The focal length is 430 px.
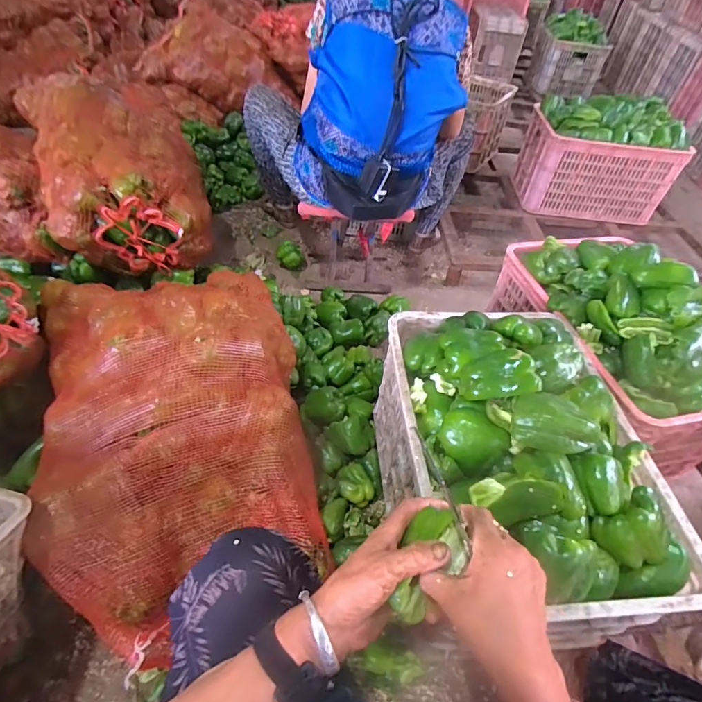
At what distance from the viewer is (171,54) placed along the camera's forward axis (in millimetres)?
1805

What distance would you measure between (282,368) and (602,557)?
646mm

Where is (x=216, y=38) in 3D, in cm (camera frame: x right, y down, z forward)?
(-53.7, -124.5, 176.7)

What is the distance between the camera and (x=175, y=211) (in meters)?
1.068

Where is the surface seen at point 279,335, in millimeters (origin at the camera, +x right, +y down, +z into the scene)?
(-154, -33, 930)

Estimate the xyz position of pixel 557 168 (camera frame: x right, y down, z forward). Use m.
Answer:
(0.708, -0.622, 1.484)

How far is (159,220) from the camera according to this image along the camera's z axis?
105.5cm

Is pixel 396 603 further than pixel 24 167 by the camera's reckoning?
No

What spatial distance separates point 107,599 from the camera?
65.0 cm

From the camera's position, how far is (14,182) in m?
1.226

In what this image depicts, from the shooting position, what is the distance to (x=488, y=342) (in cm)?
63.9

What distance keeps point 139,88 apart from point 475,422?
1.972 metres

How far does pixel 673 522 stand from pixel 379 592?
1.530 ft

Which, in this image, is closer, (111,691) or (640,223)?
(111,691)

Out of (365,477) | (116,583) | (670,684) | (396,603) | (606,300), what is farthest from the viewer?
(365,477)

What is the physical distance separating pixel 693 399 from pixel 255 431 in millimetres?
717

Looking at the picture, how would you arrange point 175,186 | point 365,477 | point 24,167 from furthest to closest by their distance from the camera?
point 24,167
point 175,186
point 365,477

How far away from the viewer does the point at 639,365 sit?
2.352 ft

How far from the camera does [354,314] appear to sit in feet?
4.197

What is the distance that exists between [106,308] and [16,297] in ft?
0.764

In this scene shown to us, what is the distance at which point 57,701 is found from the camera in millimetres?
698

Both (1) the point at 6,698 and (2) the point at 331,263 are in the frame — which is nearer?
(1) the point at 6,698

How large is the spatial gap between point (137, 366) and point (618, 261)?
2.953 ft
